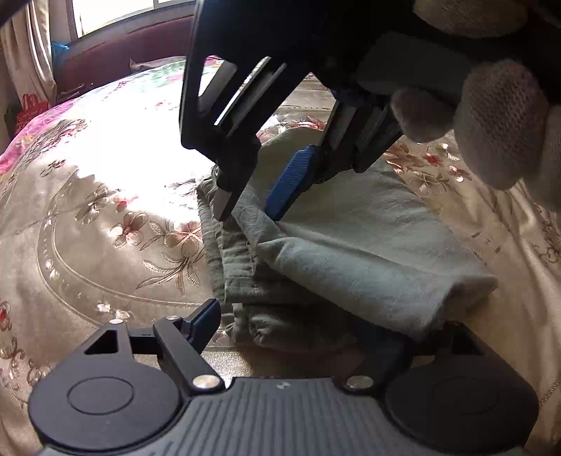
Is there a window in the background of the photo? Yes, part of a window is visible at the top.
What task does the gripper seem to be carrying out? It seems to be folding or handling a piece of cloth on a bed.
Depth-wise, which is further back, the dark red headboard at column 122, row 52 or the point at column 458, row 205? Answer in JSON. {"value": "dark red headboard at column 122, row 52"}
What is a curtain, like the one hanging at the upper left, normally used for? It is normally used to cover a window to block light or give privacy.
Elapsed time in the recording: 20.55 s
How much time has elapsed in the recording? 20.55 seconds
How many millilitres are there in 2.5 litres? 2,500 millilitres
